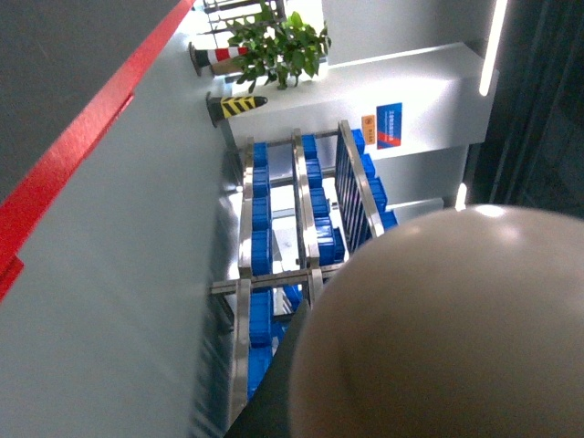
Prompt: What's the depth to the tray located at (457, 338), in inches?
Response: 2.8

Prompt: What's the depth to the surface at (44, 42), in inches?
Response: 11.9

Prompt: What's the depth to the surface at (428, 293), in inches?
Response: 3.1

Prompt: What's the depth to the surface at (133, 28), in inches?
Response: 18.8

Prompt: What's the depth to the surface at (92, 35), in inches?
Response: 14.9

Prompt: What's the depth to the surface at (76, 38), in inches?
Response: 13.7

